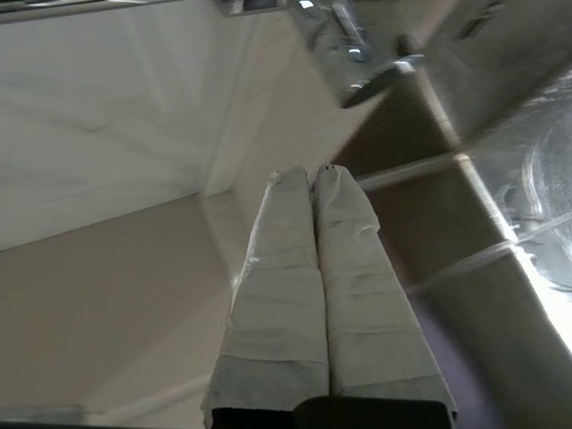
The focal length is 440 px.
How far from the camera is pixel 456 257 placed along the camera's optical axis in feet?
1.675

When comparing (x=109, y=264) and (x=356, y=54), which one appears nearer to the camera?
(x=356, y=54)

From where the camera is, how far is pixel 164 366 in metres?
0.566

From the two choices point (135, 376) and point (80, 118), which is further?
point (135, 376)

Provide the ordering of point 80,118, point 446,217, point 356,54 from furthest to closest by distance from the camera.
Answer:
point 446,217 → point 80,118 → point 356,54

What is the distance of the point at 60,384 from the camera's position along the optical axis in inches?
20.94

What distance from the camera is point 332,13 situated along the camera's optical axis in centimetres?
21.1

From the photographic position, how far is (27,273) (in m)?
0.557

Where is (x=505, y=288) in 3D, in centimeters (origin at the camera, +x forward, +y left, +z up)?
(51.3, -25.0, -8.4)

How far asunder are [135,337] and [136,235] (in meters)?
0.136

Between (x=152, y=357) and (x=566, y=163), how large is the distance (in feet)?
1.689

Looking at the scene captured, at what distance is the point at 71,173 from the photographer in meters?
0.450

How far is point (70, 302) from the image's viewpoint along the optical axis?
560 millimetres

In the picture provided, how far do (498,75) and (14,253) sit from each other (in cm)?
59.4

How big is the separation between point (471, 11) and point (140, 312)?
499 mm

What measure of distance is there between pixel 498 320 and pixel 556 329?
0.206 ft

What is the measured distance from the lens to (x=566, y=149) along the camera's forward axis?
422 millimetres

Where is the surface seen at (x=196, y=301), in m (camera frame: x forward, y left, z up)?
(0.598, 0.122, -0.118)

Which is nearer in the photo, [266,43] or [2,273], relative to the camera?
[266,43]

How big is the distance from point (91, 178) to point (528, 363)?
52.2 cm

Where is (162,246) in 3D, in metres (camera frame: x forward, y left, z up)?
(0.606, 0.171, -0.044)

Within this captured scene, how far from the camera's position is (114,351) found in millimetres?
556

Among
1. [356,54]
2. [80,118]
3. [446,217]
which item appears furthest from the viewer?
[446,217]
